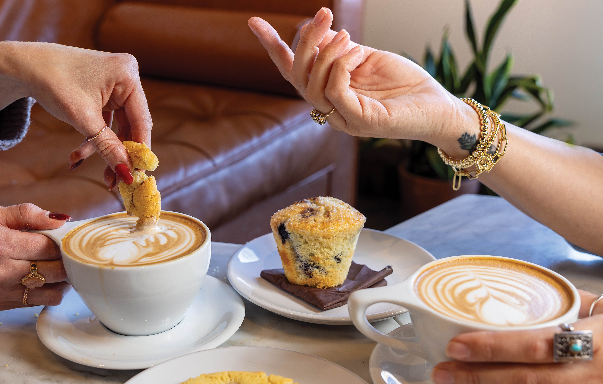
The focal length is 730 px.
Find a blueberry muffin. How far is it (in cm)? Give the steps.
Position in the image: (317, 240)
Endpoints: (302, 285), (330, 198)
Size in pixels = sqrt((330 - 302)^2 + (285 - 198)^2) = 91 px
True size: about 7.7 cm
Distance = focal length * true size / size in pixels = 730 * 7.7 / 91 = 61.8 cm
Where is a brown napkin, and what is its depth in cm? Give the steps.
Position in the image: (332, 293)
Endpoints: (263, 278), (386, 282)
Size in pixels = sqrt((386 - 263)^2 + (282 - 278)^2) = 123 px
True size: about 10.0 cm
Distance = focal length * true size / size in pixels = 730 * 10.0 / 123 = 59.3 cm
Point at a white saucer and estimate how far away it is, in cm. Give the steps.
Position in the image: (141, 350)
Endpoints: (41, 341), (242, 319)
Size in pixels = sqrt((242 - 41)^2 + (341 - 319)^2) = 202 px
True size: about 14.6 cm
Distance = focal length * true size / size in pixels = 730 * 14.6 / 202 = 52.8 cm
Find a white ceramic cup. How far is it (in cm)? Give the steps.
Position in the image: (434, 320)
Endpoints: (353, 320), (579, 309)
Size in pixels = sqrt((579 - 353)^2 + (320 - 309)^2) = 226 px
True size: about 13.8 cm
Distance = focal length * true size / size in pixels = 730 * 13.8 / 226 = 44.6 cm
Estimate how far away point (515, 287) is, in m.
0.467
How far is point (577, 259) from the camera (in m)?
0.689
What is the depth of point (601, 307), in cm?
48.5
